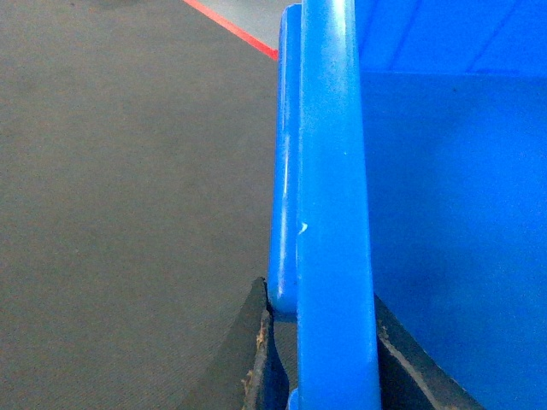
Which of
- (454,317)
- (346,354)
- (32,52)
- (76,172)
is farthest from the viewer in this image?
(32,52)

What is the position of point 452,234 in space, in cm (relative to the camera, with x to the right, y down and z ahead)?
(12.0, 1.4, 24.0)

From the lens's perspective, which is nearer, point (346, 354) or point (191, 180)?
point (346, 354)

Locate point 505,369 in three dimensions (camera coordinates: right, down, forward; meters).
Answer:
(0.138, 0.096, 0.210)

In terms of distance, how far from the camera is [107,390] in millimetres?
276

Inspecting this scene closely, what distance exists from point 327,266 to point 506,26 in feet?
0.93

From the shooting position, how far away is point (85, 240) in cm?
37.1

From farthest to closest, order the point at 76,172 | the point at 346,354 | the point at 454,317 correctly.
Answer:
the point at 76,172, the point at 454,317, the point at 346,354

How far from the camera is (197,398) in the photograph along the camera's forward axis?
60 millimetres

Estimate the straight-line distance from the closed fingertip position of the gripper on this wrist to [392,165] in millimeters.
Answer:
183

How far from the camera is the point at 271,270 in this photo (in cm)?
7.9

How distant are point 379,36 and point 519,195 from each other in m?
0.16

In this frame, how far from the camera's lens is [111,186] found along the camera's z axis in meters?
0.43

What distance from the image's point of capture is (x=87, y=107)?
0.55 metres

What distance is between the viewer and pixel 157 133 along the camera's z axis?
51.3 centimetres

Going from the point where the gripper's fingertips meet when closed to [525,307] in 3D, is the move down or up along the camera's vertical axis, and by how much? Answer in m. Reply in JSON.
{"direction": "down", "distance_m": 0.039}

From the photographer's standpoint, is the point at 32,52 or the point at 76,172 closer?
the point at 76,172

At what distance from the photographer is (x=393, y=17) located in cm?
24.2

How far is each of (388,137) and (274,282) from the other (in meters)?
0.22

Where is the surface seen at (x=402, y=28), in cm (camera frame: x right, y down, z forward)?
(8.9, -13.6, 24.8)

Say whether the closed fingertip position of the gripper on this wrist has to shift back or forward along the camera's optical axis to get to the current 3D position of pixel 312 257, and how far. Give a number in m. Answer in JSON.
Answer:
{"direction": "back", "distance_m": 0.031}

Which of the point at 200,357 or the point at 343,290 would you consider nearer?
the point at 343,290

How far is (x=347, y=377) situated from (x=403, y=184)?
21.1 cm

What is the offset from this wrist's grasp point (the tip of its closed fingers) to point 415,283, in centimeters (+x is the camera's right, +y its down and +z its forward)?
(8.0, 2.3, 12.7)

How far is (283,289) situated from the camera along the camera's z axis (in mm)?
75

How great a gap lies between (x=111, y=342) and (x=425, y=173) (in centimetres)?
29.5
